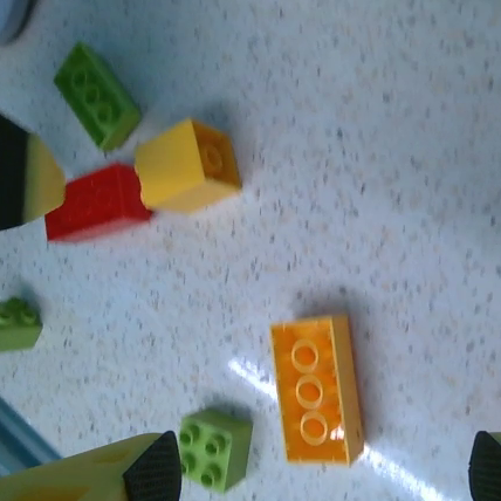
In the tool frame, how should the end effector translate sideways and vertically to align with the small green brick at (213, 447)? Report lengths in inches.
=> 2.1 inches to the left / 3.9 inches down
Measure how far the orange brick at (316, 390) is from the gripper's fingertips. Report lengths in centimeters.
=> about 10.9 centimeters
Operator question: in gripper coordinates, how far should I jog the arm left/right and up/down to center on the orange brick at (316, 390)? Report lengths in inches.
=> 0.1 inches to the left / 2.3 inches down
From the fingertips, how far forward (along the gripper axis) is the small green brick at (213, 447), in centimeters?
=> about 9.9 centimeters
